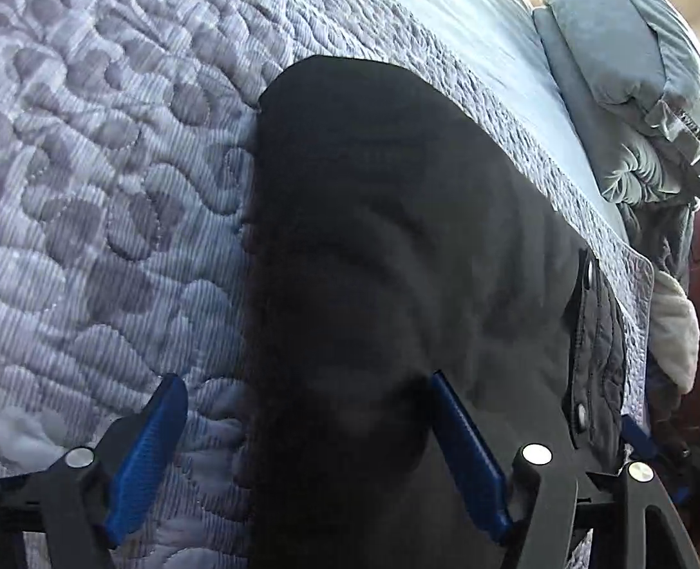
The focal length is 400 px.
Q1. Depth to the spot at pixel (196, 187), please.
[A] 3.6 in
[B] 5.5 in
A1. B

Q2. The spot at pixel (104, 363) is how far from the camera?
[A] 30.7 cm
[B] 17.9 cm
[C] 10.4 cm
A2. C

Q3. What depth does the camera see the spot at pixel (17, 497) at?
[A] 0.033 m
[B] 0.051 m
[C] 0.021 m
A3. B

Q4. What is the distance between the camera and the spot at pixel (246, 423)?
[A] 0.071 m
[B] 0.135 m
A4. B

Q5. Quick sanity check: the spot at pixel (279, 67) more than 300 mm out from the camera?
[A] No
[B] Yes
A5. A

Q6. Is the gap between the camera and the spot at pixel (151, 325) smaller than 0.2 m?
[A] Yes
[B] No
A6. A

